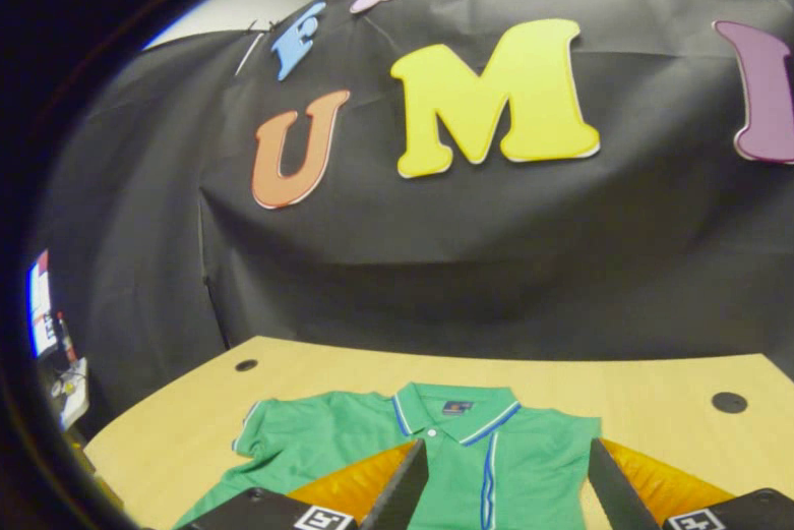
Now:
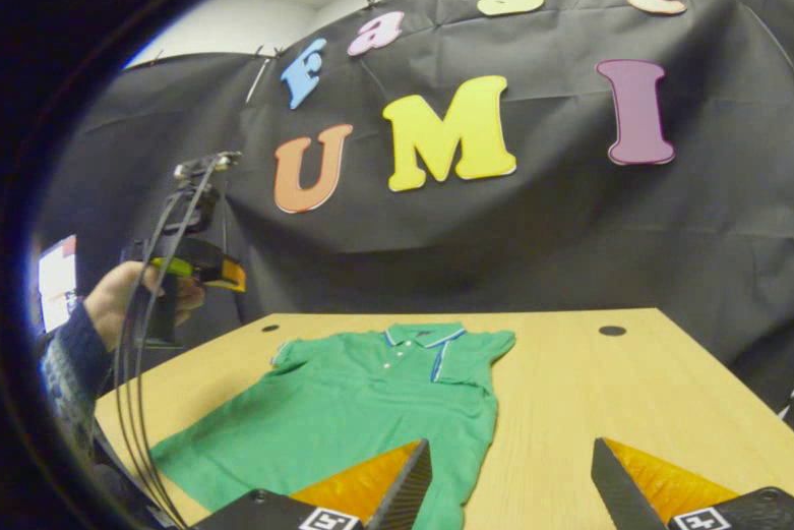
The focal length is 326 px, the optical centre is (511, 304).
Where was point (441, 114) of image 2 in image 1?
[478, 68]
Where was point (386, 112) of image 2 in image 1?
[396, 69]
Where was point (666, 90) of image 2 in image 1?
[793, 71]
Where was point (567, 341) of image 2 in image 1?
[676, 423]
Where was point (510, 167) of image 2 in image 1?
[591, 146]
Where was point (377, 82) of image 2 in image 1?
[386, 37]
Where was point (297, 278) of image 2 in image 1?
[283, 294]
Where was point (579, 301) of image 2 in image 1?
[675, 347]
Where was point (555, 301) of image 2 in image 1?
[641, 345]
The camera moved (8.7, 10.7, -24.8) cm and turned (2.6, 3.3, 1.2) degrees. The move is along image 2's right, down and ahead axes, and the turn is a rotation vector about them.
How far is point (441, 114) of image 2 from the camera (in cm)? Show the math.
In image 1: (478, 68)
Lens distortion: too large to triangulate
Estimated depth: about 67.6 cm
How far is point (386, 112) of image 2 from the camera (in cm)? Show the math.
In image 1: (396, 69)
Lens distortion: too large to triangulate
Estimated depth: about 69.7 cm
